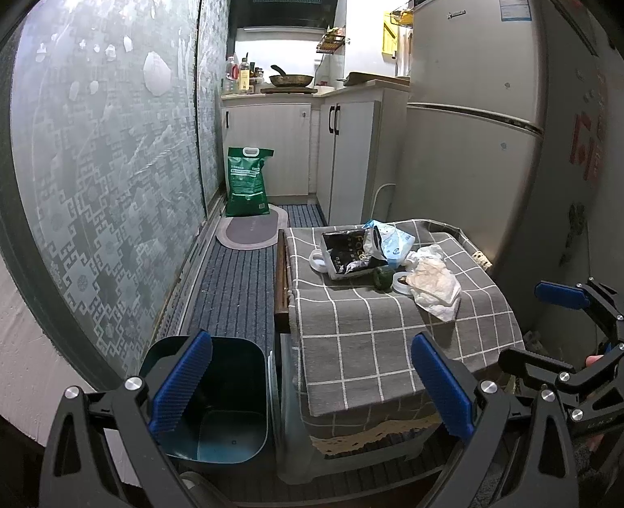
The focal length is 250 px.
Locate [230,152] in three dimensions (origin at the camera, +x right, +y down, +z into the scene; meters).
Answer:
(-0.489, -0.614, 1.357)

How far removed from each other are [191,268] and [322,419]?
0.838 metres

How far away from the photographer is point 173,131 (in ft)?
2.192

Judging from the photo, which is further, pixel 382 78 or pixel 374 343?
pixel 382 78

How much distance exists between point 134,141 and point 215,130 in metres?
1.053

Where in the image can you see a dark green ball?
[383, 279]

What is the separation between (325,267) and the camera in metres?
0.301

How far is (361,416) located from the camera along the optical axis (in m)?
0.193

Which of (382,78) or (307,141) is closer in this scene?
(382,78)

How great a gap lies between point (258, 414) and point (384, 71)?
1.770m

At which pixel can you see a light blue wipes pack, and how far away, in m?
(393, 240), 0.331 m

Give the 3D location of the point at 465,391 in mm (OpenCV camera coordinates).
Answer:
(53, 47, 65)

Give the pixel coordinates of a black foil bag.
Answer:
(348, 252)

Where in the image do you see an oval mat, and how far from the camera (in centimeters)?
(251, 232), 131.1 centimeters

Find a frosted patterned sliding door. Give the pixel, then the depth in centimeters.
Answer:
(108, 175), 36.0 centimeters

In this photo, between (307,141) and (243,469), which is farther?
(307,141)

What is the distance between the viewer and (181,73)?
2.039 feet

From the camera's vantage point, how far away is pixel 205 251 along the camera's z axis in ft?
3.469

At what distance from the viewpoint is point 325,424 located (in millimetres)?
197

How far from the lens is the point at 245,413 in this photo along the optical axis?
0.509m

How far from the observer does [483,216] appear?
0.337m

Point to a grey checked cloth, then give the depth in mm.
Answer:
(352,338), 214 mm

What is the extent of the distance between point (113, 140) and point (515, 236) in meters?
0.763
